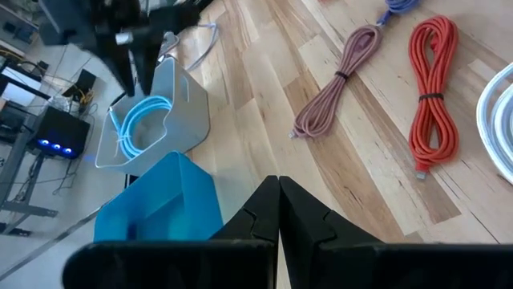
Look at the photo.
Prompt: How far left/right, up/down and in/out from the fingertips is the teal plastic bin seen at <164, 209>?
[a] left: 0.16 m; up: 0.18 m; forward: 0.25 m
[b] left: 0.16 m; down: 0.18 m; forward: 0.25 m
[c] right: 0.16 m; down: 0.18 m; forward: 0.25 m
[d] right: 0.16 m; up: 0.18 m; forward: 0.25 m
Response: b

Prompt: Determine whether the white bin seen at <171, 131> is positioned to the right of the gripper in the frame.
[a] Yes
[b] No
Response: b

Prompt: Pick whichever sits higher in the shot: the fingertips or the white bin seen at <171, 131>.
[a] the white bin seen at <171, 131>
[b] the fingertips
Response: a

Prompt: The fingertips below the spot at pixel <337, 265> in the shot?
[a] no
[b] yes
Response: a

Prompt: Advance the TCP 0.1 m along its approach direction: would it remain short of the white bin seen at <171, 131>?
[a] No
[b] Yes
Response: b

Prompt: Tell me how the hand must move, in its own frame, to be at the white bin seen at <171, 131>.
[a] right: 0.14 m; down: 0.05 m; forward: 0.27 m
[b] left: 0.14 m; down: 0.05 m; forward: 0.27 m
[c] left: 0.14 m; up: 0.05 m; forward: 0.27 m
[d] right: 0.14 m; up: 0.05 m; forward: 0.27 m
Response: b

